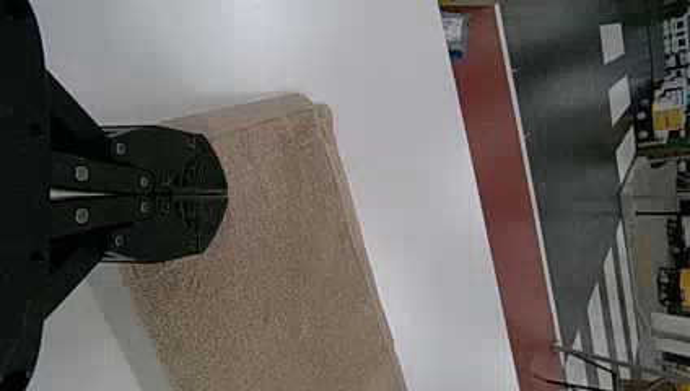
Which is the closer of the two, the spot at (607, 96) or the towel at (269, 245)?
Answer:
towel at (269, 245)
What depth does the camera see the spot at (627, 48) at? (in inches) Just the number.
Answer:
261.4
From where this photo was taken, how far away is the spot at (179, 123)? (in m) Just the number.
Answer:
0.202
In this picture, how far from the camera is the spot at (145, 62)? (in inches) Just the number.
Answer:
7.5
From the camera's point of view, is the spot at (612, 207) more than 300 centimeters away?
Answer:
yes
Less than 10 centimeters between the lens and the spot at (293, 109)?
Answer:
no
